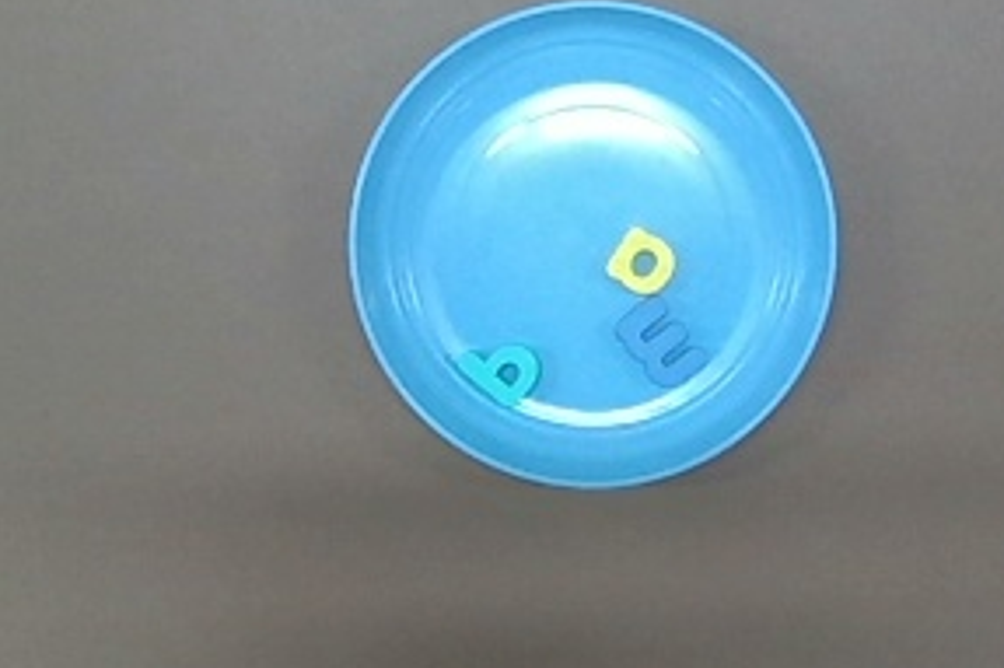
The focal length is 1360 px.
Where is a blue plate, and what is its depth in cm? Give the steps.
Position in the image: (554, 159)
Opposite edges: (348, 244), (837, 244)
Apparent span = 837 - 348 = 489 px
Actual span ≈ 19.9 cm
Depth = focal length × actual span / apparent span = 1360 × 19.9 / 489 = 55.3 cm
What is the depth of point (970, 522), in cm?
58.6
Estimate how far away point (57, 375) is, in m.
0.584
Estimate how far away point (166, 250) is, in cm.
57.6
